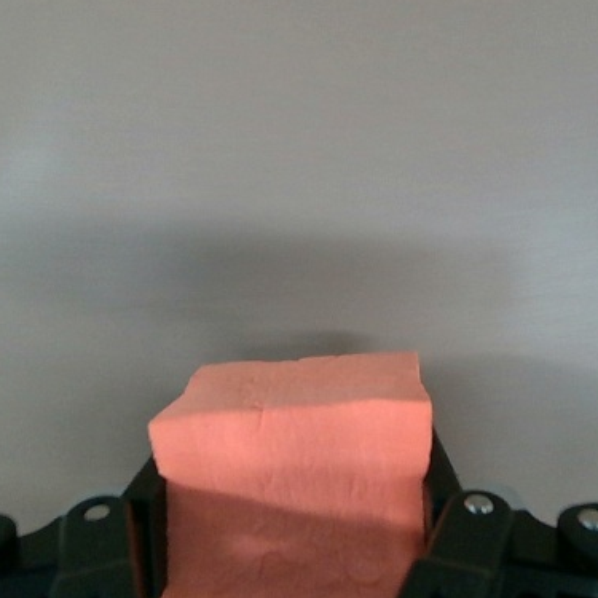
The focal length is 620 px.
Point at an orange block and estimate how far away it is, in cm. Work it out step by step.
Location: (294, 461)
Opposite edges: (165, 478), (423, 478)
Size in pixels = 423 - 165 = 258 px
Physical size ≈ 5.4 cm
Depth = focal length · physical size / size in pixels = 620 · 5.4 / 258 = 13.0 cm
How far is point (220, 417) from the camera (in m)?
0.128
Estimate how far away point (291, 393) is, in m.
0.137
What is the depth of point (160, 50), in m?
0.248
